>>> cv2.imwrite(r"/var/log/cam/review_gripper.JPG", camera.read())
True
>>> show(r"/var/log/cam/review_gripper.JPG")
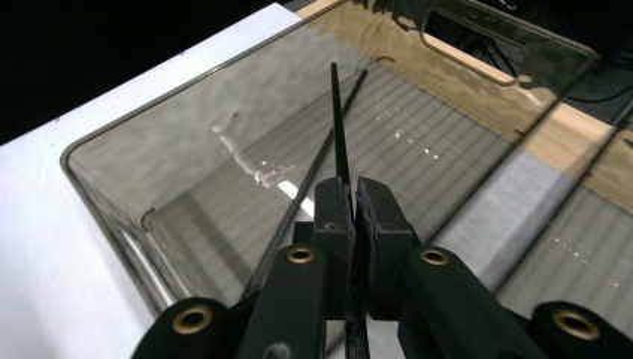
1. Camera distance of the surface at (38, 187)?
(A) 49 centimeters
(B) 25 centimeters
B
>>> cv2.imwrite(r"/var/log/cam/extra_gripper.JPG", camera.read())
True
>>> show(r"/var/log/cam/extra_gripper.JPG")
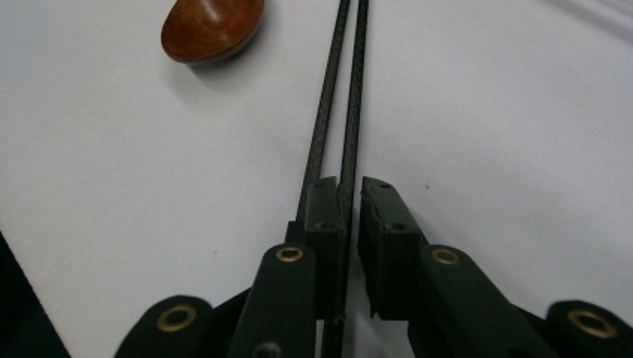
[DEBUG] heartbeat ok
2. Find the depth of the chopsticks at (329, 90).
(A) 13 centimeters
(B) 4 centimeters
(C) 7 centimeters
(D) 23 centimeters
A
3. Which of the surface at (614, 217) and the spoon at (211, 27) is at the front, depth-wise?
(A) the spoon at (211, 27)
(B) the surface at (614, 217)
B
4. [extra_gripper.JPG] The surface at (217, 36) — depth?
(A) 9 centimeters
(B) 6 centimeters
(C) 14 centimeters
C
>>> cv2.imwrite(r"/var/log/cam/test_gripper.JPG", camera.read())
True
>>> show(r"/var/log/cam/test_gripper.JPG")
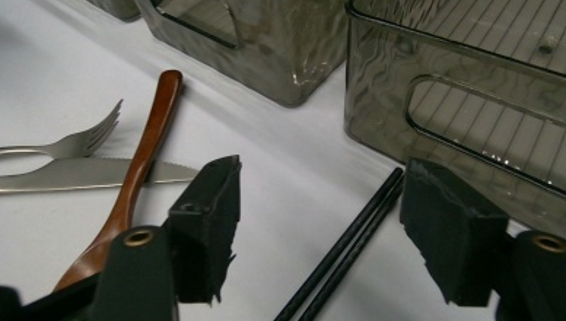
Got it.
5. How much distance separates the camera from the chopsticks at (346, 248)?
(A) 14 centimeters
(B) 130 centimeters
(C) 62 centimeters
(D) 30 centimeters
A
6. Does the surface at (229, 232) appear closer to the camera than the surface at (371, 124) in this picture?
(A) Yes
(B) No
A
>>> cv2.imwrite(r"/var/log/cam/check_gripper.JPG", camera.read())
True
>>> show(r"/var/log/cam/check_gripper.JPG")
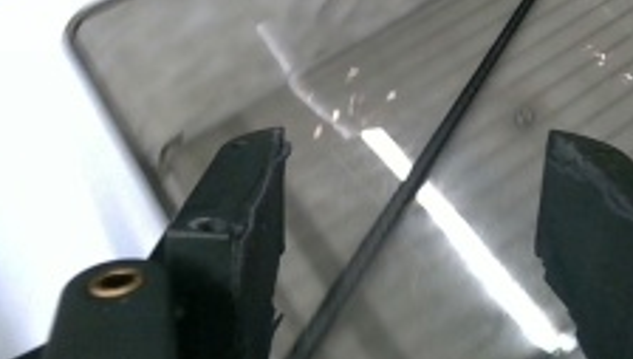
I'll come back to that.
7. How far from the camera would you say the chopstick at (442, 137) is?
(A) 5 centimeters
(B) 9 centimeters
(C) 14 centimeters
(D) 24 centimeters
D
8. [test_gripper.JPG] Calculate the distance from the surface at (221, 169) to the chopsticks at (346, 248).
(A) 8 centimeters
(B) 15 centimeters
A
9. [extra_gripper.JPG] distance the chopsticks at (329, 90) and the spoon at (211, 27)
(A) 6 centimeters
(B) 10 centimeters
A
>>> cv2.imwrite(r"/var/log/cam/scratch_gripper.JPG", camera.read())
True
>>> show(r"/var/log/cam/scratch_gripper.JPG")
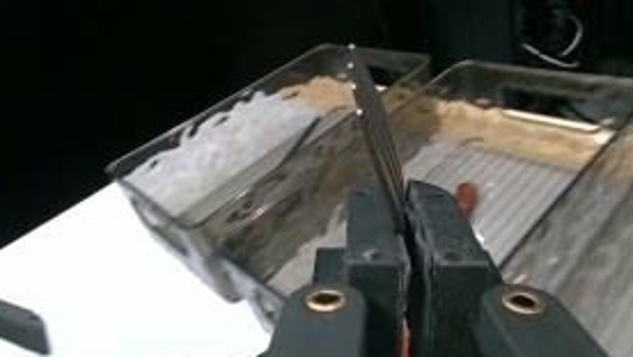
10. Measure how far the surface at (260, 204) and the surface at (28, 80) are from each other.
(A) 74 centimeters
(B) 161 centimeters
A
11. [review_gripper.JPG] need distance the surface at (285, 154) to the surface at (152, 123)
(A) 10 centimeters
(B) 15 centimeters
A
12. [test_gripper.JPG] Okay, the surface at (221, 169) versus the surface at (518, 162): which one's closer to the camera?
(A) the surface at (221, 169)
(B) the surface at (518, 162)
A
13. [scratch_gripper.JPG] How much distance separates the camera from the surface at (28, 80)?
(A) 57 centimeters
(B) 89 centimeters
B
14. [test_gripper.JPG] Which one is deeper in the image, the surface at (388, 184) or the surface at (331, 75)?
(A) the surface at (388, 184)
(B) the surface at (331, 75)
B
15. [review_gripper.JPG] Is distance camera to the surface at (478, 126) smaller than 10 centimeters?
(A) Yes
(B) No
B
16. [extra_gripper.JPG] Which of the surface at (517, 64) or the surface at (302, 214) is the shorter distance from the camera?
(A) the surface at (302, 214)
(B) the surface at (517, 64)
A
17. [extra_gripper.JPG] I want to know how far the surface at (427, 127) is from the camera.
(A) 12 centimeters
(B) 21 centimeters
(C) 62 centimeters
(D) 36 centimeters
A
